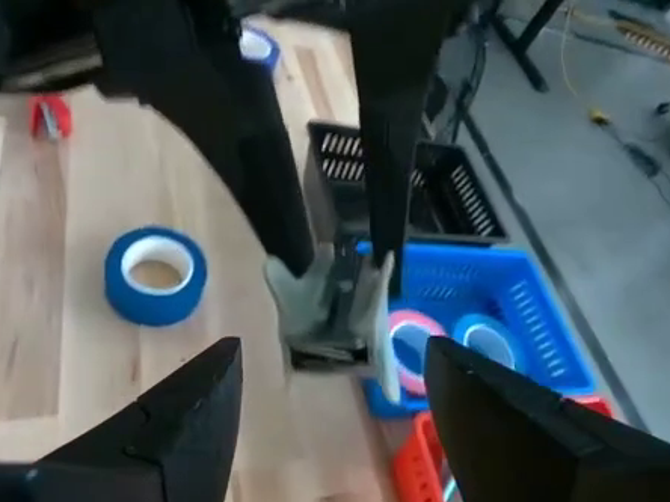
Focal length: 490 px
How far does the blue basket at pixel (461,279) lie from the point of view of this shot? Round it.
Around 15 inches.
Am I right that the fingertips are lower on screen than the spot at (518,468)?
No.
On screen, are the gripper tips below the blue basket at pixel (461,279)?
Yes.
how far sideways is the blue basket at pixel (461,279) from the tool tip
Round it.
Approximately 5 inches to the right.
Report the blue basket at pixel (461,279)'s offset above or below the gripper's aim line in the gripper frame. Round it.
The gripper should go 3 inches down.
